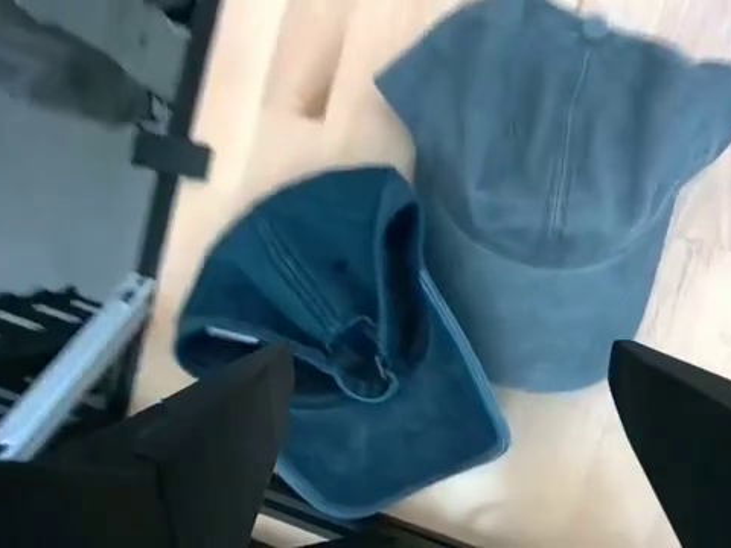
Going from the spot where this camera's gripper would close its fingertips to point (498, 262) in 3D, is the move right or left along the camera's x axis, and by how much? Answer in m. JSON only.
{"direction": "right", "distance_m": 0.053}

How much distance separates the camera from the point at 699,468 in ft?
0.24

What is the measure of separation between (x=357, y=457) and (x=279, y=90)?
0.792 ft

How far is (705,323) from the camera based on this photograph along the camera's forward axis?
0.914 ft

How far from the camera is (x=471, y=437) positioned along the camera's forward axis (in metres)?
0.28

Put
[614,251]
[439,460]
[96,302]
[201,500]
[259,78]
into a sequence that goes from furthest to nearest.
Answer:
1. [96,302]
2. [259,78]
3. [439,460]
4. [614,251]
5. [201,500]

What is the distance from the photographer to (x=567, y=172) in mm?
240

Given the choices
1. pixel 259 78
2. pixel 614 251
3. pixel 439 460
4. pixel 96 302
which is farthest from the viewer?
pixel 96 302

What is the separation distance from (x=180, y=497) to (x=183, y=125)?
0.33 meters

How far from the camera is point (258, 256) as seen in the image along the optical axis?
0.31 m

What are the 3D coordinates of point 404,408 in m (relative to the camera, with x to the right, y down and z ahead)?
(0.023, 0.078, 0.285)

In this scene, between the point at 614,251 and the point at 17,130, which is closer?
the point at 614,251

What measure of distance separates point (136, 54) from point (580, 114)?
12.11 inches

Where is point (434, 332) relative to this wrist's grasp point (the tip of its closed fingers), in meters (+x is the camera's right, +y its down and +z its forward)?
(0.020, 0.013, 0.159)

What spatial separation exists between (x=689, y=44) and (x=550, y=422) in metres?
0.24

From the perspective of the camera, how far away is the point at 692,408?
0.07 meters

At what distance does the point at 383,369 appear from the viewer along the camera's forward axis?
284 mm

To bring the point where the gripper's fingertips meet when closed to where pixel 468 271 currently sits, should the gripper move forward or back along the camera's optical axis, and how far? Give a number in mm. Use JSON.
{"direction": "forward", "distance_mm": 160}

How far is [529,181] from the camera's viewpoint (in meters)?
0.24

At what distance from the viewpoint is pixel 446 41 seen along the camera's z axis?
25.9 cm

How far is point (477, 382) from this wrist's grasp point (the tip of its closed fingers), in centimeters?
16.1

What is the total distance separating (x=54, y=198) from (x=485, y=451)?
362 mm

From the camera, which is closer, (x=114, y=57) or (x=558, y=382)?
(x=558, y=382)

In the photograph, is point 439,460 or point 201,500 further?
point 439,460

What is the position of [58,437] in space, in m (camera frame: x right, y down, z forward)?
(-0.191, 0.102, 0.318)

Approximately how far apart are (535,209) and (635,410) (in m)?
0.17

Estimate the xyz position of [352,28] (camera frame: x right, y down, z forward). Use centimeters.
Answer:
(-0.8, -15.9, 31.8)
